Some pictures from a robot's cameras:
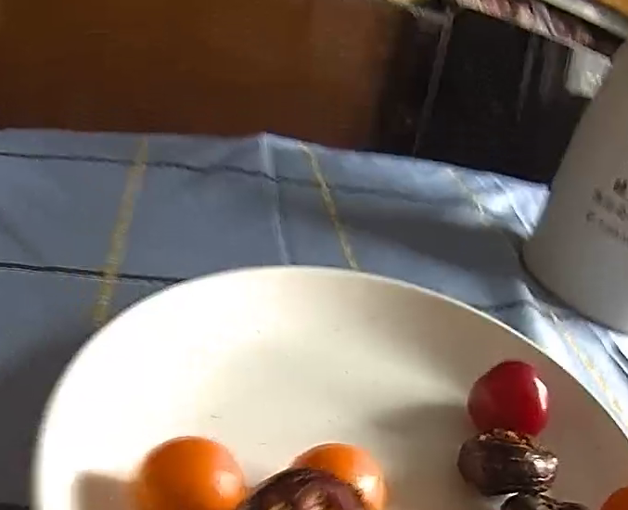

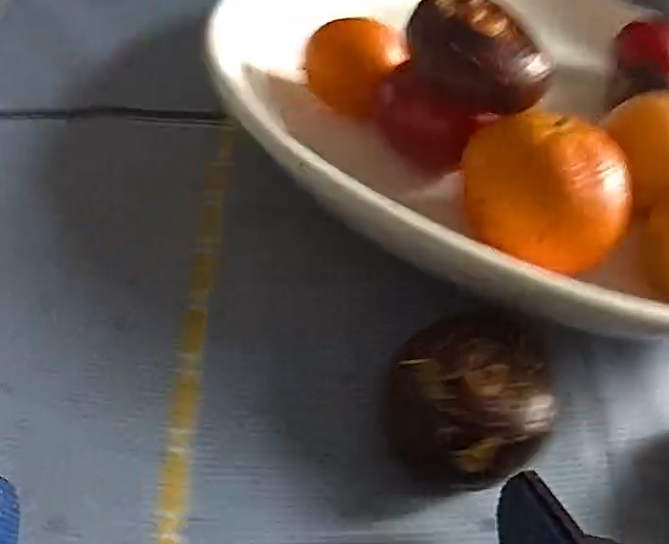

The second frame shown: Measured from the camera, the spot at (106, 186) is 185mm away.
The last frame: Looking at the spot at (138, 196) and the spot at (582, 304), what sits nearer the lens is the spot at (582, 304).
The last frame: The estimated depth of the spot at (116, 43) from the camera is 255mm.
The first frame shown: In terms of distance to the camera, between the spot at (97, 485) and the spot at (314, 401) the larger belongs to the spot at (314, 401).
